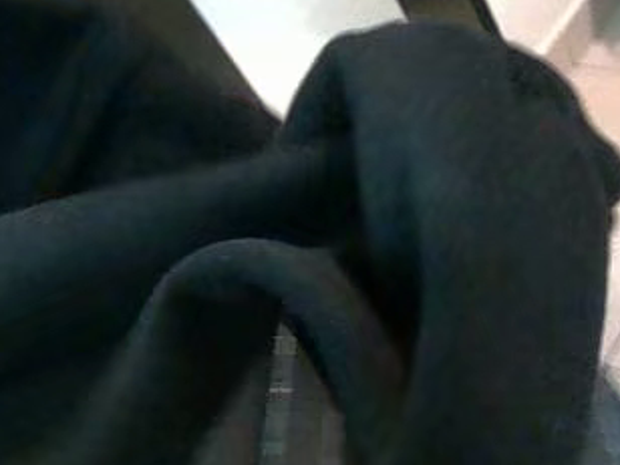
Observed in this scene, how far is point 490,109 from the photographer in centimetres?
7.3

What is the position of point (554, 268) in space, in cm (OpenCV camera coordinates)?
(2.0, 0.3, 6.7)

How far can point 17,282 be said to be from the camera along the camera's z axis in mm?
99

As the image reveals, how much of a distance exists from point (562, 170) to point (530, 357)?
1.8 cm

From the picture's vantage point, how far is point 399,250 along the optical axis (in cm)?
7.0

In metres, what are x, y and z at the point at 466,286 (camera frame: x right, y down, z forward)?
(0.012, 0.004, 0.064)

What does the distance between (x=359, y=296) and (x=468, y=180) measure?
0.014m

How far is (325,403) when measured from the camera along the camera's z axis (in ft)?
0.228

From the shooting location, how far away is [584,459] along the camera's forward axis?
6.4 centimetres

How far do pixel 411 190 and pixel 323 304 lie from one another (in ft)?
0.042

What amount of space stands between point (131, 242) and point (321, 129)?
0.026 metres

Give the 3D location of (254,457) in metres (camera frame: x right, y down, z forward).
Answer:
(-0.004, 0.018, 0.068)

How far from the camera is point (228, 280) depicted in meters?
0.083

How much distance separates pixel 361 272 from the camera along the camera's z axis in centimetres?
7.9

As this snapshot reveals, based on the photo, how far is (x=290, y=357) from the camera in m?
0.074

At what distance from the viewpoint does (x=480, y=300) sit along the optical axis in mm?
64
